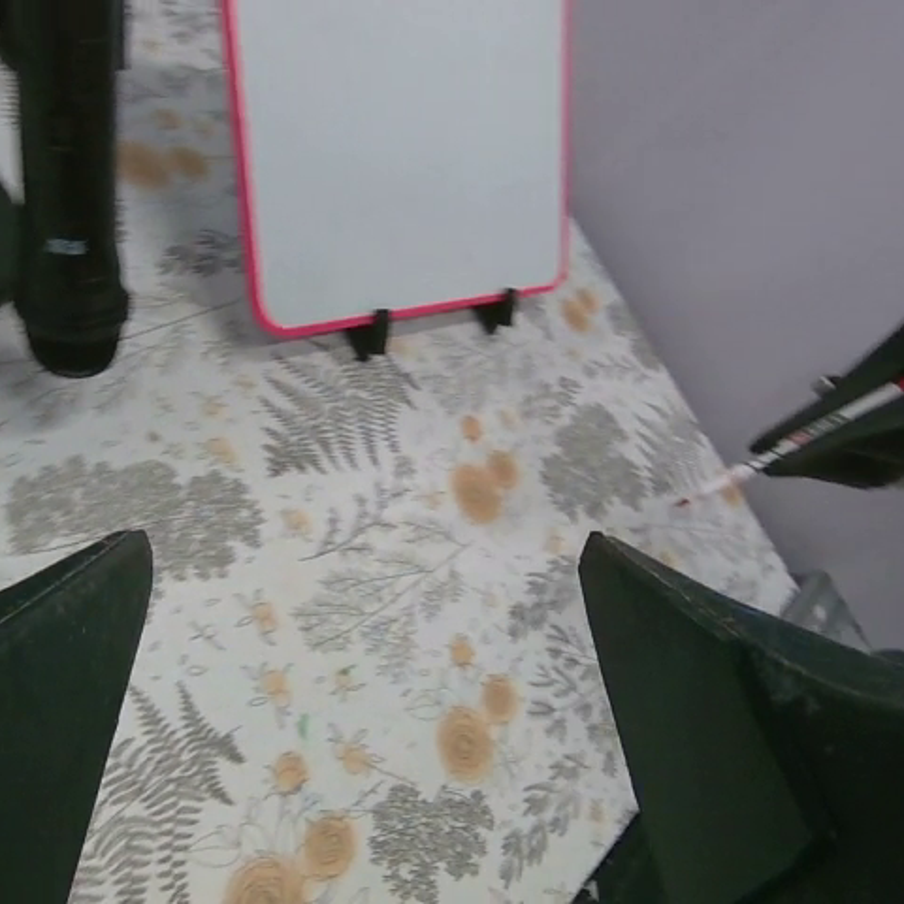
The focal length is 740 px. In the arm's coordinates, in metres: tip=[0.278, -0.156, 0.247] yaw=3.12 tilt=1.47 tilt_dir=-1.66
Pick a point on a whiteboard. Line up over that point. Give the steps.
Whiteboard: pixel (402, 123)
Going straight down, the gripper lands at: (56, 744)
Gap right in the picture ~ 0.105 m
Gap up in the picture ~ 0.385 m
Picture right, in the arm's axes = (cos(yaw), sin(yaw)) = (cos(3.12), sin(3.12)) = (-1.000, 0.022)
Picture up, in the arm's axes = (-sin(yaw), cos(yaw)) = (-0.022, -1.000)
Move = gap right * picture right + gap up * picture up = 0.105 * (-1.000, 0.022) + 0.385 * (-0.022, -1.000) = (-0.113, -0.383) m
Goal = tip + move = (0.278, -0.156) + (-0.113, -0.383) = (0.165, -0.539) m
Distance to move = sqrt((-0.113)**2 + (-0.383)**2) = 0.399 m
Lined up to begin with (within 0.02 m)? 0.399 >= 0.02, so no
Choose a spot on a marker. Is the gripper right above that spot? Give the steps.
Marker: pixel (737, 475)
Going straight down, the gripper lands at: (56, 744)
Gap right in the picture ~ 0.309 m
Gap up in the picture ~ 0.160 m
Picture right, in the arm's axes = (cos(yaw), sin(yaw)) = (cos(3.12), sin(3.12)) = (-1.000, 0.022)
Picture up, in the arm's axes = (-sin(yaw), cos(yaw)) = (-0.022, -1.000)
Move = gap right * picture right + gap up * picture up = 0.309 * (-1.000, 0.022) + 0.160 * (-0.022, -1.000) = (-0.313, -0.153) m
Goal = tip + move = (0.278, -0.156) + (-0.313, -0.153) = (-0.035, -0.309) m
Distance to move = sqrt((-0.313)**2 + (-0.153)**2) = 0.348 m
Lined up (within 0.02 m)? 0.348 >= 0.02, so no
